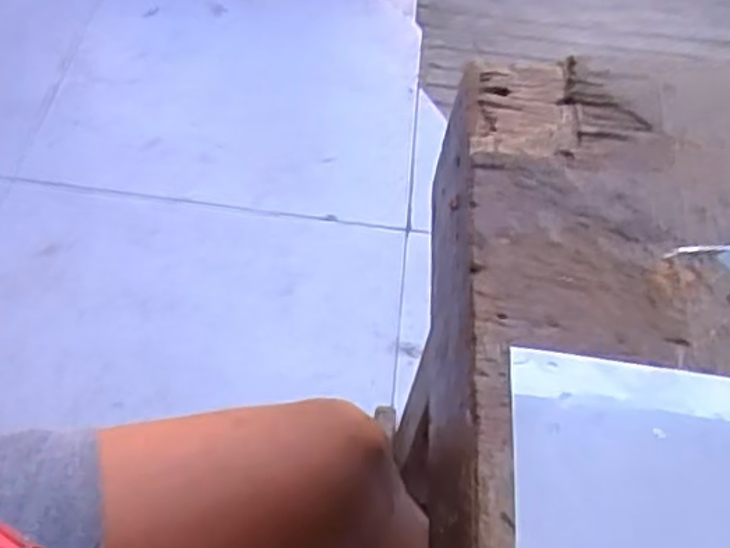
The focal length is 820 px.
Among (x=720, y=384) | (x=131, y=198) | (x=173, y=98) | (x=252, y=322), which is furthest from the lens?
(x=173, y=98)

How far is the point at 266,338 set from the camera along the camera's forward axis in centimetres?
110.9

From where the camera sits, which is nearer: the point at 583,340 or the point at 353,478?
the point at 583,340

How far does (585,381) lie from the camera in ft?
1.10

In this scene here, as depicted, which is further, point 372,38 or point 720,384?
point 372,38

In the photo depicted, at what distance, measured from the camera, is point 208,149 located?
131.0 centimetres

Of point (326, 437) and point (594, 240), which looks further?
point (326, 437)

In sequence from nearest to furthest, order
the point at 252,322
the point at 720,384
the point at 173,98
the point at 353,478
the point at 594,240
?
the point at 720,384 → the point at 594,240 → the point at 353,478 → the point at 252,322 → the point at 173,98

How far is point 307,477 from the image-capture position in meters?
0.46

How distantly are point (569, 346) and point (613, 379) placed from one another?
21 millimetres

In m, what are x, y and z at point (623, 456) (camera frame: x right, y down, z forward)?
(0.095, 0.069, 0.322)

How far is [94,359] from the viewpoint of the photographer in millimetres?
1058

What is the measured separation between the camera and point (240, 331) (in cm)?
111.2

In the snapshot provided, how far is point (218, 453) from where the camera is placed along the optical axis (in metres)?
0.45

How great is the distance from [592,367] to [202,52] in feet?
4.25

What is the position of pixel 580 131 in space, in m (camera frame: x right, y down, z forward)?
(0.103, -0.070, 0.423)

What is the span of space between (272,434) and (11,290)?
755 millimetres

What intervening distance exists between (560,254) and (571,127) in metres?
0.09

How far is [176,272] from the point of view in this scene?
114.8 centimetres

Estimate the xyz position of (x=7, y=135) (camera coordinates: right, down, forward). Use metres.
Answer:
(-0.605, -0.231, 1.318)

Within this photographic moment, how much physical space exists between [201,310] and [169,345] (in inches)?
2.68

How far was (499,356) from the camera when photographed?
0.34m

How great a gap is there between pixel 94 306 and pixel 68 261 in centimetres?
10.2
